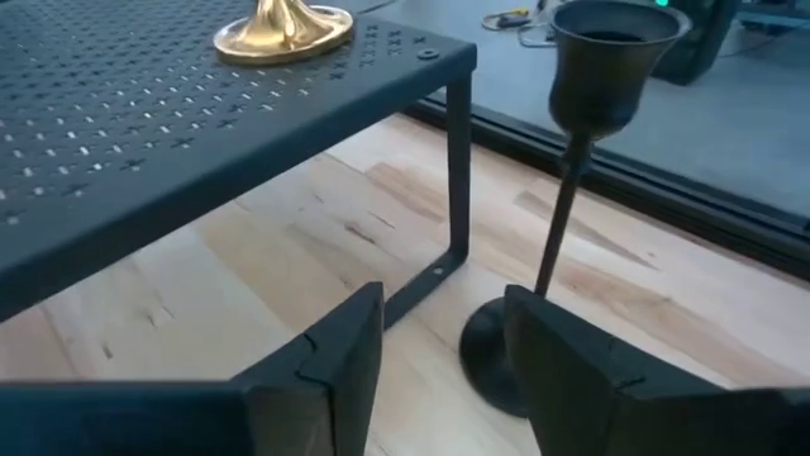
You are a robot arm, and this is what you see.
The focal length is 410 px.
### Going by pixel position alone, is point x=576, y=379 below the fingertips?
yes

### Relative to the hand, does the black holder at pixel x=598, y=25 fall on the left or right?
right

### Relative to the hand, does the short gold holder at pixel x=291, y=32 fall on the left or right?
left

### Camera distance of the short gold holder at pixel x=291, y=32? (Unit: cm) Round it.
roughly 17 centimetres

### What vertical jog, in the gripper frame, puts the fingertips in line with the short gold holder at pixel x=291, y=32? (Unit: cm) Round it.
7 centimetres up

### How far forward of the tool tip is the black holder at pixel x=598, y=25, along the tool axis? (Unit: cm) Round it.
roughly 2 centimetres

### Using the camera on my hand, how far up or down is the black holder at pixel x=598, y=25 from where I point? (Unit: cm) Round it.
7 centimetres up

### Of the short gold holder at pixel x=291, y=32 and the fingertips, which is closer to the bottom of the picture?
the fingertips

